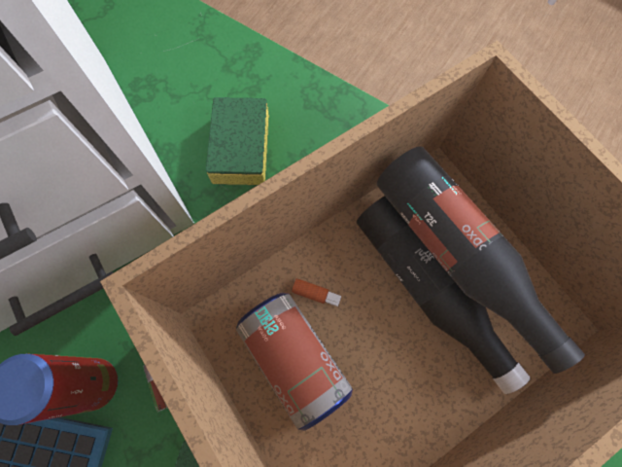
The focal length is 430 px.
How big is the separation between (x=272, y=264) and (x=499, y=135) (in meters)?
0.280

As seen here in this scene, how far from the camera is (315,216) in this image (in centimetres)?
47.2

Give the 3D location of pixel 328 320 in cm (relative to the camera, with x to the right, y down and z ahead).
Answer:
(2.0, 9.8, 47.8)

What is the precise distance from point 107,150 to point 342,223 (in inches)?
10.51

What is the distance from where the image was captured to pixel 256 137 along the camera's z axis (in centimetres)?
51.0

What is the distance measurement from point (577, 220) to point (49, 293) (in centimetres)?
53.5

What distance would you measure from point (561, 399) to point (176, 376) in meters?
0.333

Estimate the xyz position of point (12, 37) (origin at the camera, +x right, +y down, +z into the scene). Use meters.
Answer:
(-0.173, -0.114, 0.243)

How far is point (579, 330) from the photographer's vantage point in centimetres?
48.1

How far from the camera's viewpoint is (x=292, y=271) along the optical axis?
1.620 ft

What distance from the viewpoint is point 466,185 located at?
20.97 inches

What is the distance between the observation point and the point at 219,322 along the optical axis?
0.474 metres

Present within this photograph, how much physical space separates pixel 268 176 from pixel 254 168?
39 mm

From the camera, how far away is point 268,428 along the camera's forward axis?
0.442 meters

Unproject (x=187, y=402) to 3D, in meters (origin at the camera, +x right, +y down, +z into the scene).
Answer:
(-0.087, 0.118, 0.295)

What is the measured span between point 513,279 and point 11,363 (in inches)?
16.47

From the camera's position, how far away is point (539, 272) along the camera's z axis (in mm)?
500

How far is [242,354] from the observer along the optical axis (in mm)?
464
